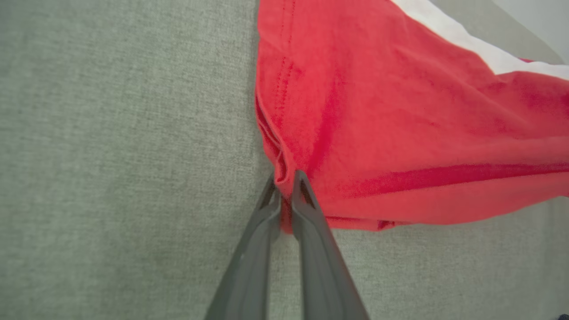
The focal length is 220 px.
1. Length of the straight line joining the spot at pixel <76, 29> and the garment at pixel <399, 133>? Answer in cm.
The distance is about 15.3 cm.
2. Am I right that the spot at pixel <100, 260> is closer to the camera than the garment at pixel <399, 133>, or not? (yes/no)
Yes
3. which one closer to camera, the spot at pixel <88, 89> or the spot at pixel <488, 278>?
The spot at pixel <88, 89>, it seems.
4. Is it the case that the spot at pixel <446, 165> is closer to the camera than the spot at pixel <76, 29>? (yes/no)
No
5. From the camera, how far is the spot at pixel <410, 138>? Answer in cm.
The spot at pixel <410, 138> sits about 11.1 cm away.
